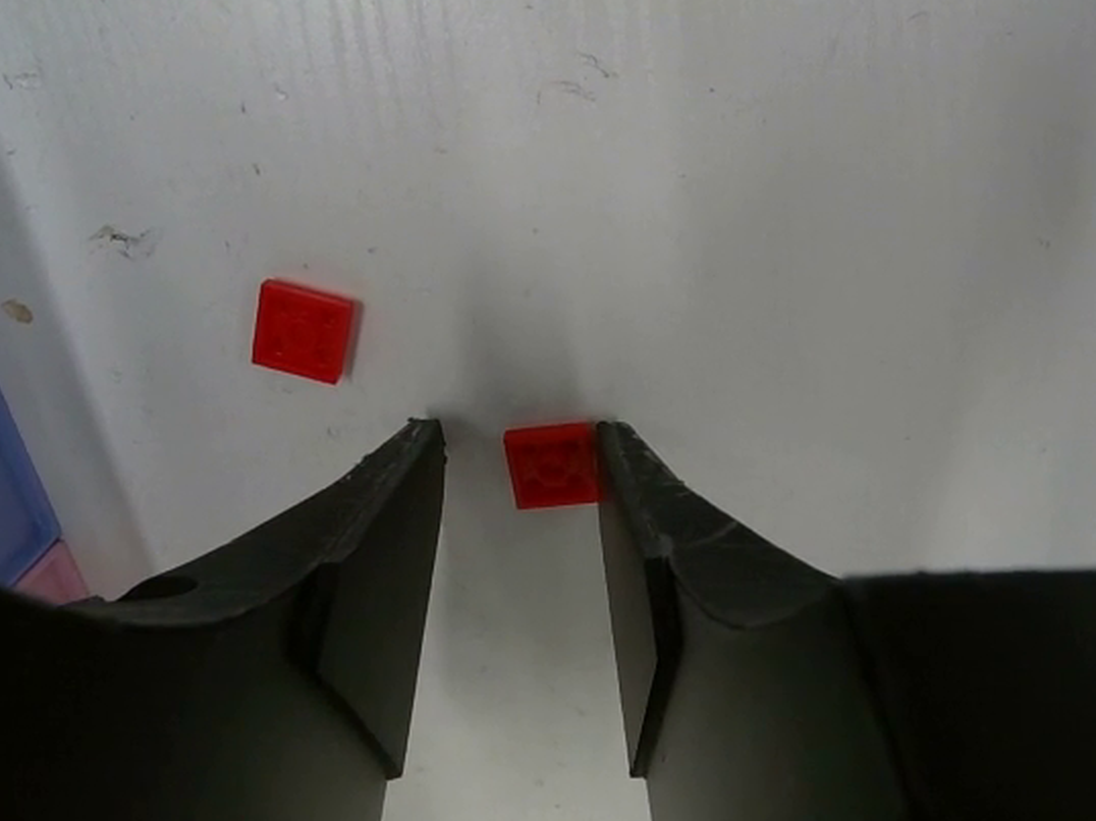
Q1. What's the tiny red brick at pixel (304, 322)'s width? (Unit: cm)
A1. 1.7 centimeters

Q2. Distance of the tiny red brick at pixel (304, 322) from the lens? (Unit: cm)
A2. 14.0 centimeters

